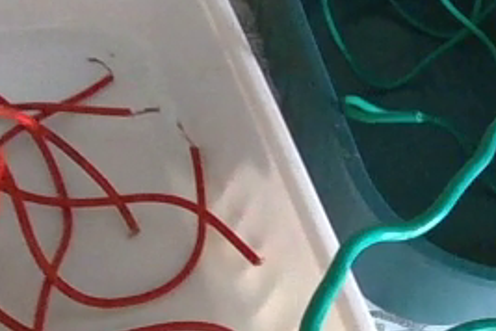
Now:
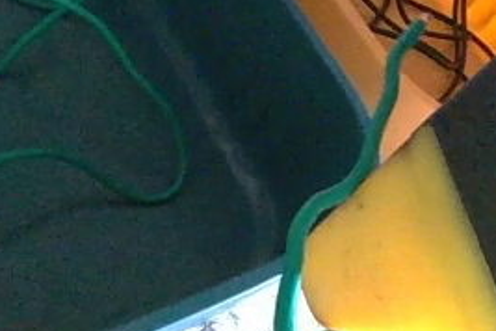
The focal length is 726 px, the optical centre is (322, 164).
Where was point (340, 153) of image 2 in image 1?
out of view
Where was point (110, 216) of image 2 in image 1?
[485, 206]
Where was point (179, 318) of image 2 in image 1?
out of view
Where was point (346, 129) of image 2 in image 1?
out of view
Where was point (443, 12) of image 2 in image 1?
out of view
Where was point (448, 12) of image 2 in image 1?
out of view
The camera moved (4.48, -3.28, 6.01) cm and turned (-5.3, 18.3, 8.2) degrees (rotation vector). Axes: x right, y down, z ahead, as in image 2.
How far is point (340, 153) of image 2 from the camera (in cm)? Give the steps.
Same point in image 1: out of view, so can't triangulate
Depth: about 25.7 cm
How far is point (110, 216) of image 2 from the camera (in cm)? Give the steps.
Same point in image 1: (485, 206)
Lens distortion: small
Corrected for the turn = (485, 206) rotated by (5.3, -18.3, -8.2) degrees = (250, 132)
Shift in x = 250 - 110 = 140 px
Pixels from centre = 250 - 322 = -72 px
Depth = (focal length * move right - pixels from centre * move ahead) / shift = (726 * 4.48 - (-72) * 6.01) / 140 = (3252.48 - (-432.72)) / 140 = 3685.2 / 140 = 26.3 cm
